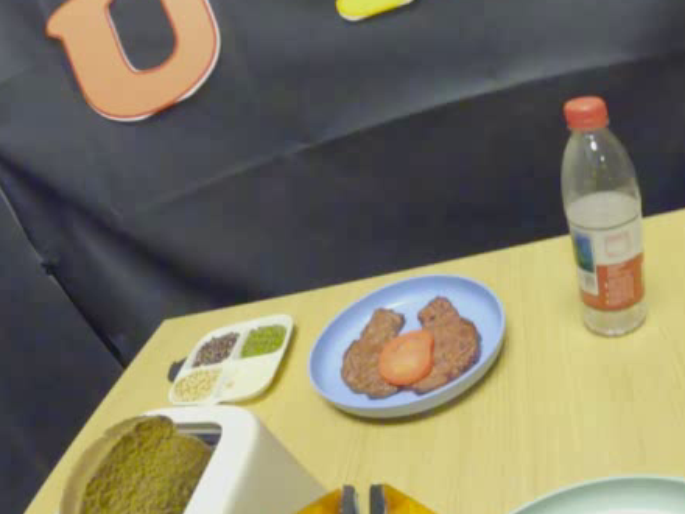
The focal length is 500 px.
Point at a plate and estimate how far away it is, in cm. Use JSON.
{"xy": [418, 290], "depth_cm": 58.2}
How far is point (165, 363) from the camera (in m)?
0.685
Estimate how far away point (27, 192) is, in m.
0.794
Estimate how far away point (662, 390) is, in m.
0.348
